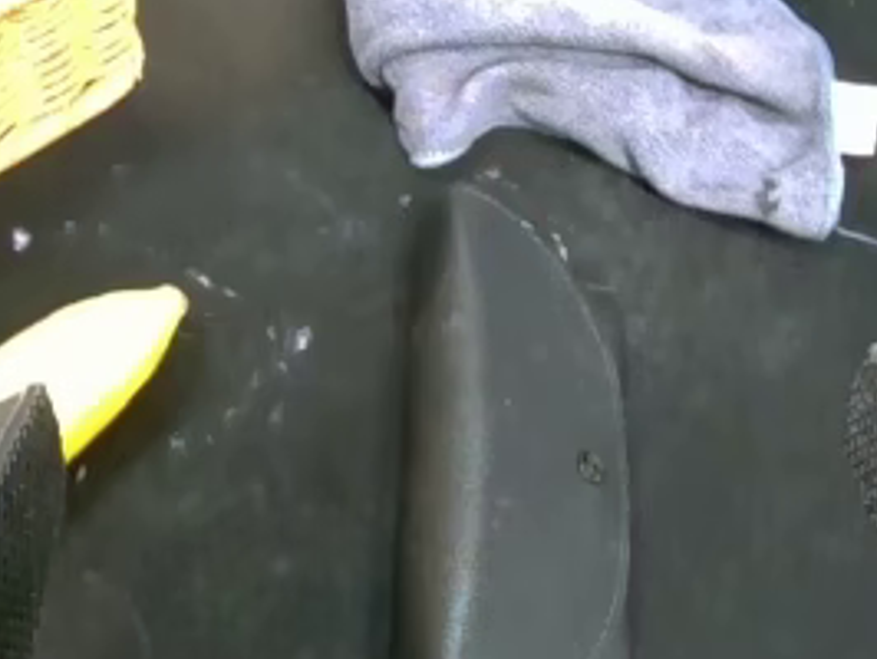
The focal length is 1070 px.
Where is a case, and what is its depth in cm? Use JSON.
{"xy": [509, 565], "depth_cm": 27.5}
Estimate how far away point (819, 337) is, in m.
0.375
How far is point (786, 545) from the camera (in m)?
0.336
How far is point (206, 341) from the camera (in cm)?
32.3
